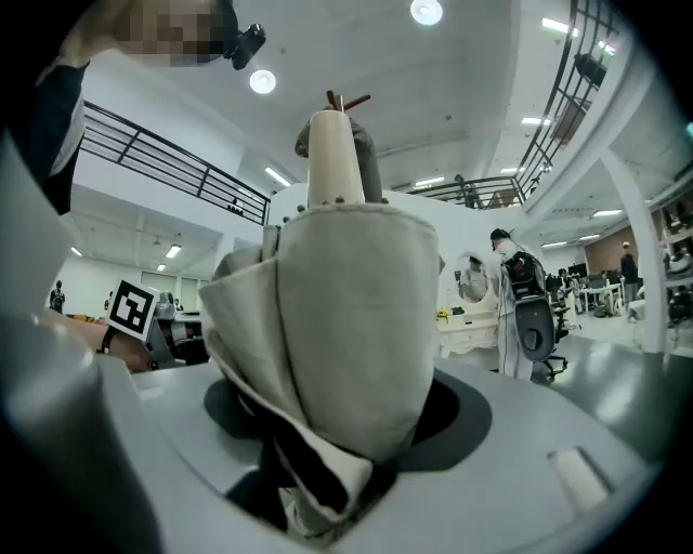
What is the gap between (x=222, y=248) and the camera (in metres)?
2.44

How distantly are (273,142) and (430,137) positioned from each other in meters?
4.62

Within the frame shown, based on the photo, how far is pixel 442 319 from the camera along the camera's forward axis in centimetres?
163.9

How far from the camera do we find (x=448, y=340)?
4.408ft

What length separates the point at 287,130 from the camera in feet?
10.91

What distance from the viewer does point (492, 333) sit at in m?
1.19

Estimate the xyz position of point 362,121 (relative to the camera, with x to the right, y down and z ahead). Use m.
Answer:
(0.406, -4.156, 3.580)

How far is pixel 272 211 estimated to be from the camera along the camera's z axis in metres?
3.43

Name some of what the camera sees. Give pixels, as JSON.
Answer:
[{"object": "folded umbrella", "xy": [347, 326]}]

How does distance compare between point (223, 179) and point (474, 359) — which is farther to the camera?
point (223, 179)

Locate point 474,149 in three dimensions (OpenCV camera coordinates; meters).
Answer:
(4.157, -3.997, 3.791)

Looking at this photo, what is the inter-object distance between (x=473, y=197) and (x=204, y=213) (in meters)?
5.56

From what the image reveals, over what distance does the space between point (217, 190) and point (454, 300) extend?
4520mm

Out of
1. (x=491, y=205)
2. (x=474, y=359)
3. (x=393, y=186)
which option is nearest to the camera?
(x=474, y=359)

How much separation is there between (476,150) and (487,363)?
604.8 cm

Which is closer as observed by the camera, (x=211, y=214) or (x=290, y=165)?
(x=211, y=214)

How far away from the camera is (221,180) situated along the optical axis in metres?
2.62

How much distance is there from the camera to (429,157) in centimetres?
466.0
